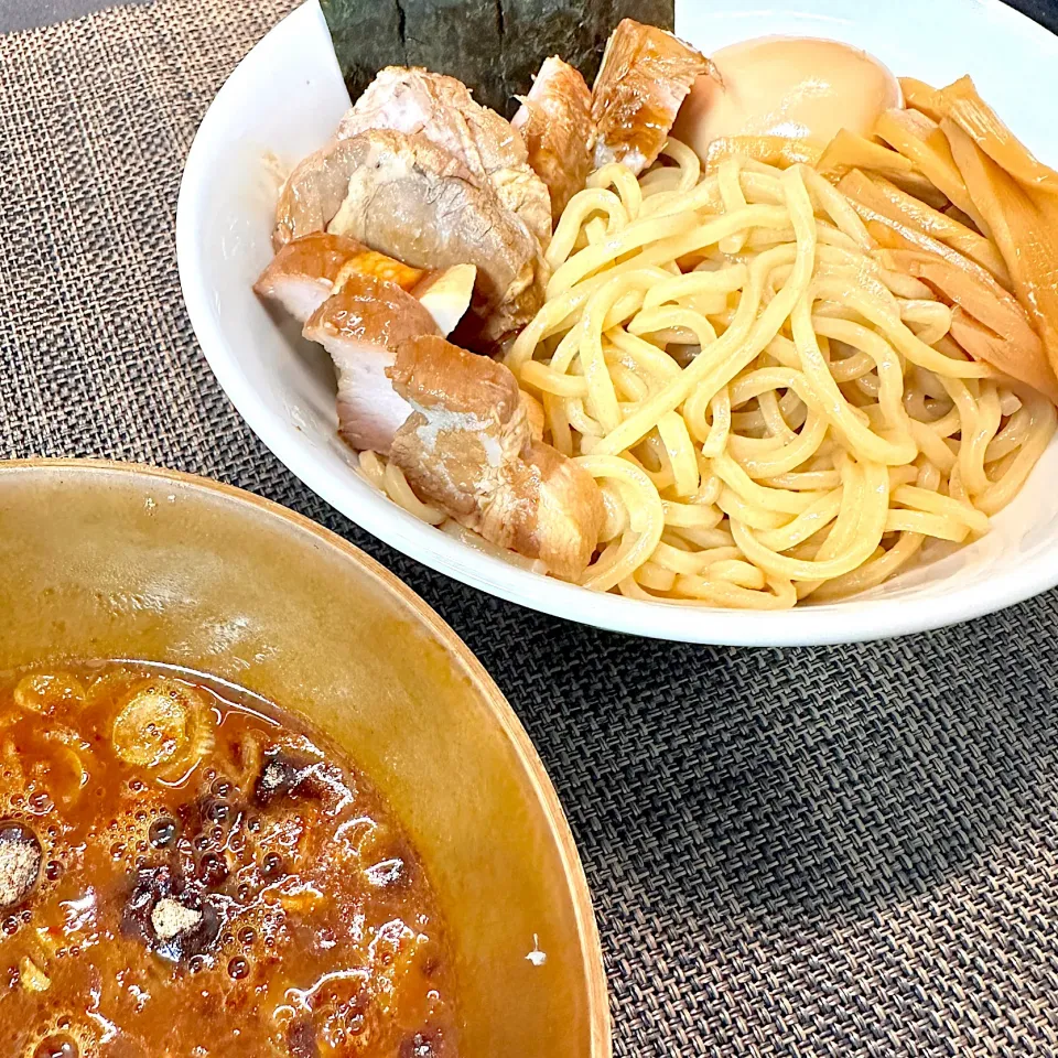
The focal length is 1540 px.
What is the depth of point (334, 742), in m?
0.290
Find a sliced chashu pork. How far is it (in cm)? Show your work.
Position in the image: (417, 217)
Edge pixels: (302, 162), (542, 281)
Span in the image = √((542 - 302)² + (281 - 162)²) = 268 px
Physical span ≈ 5.9 cm
Distance = focal length · physical span / span in the image = 1540 · 5.9 / 268 = 33.9 cm
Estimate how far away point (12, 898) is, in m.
0.271
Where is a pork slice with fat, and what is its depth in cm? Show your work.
Position in the image: (489, 457)
Edge pixels: (397, 347), (586, 565)
Span in the image = √((586 - 397)² + (565 - 347)²) = 289 px
Physical span ≈ 6.0 cm
Distance = focal length · physical span / span in the image = 1540 · 6.0 / 289 = 32.0 cm
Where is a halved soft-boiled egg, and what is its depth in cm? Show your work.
Position in the image: (787, 92)
Edge pixels: (683, 105), (897, 81)
Span in the image = √((897 - 683)² + (105 - 81)²) = 215 px
Physical span ≈ 5.1 cm
Distance = focal length · physical span / span in the image = 1540 · 5.1 / 215 = 36.5 cm
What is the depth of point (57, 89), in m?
0.437
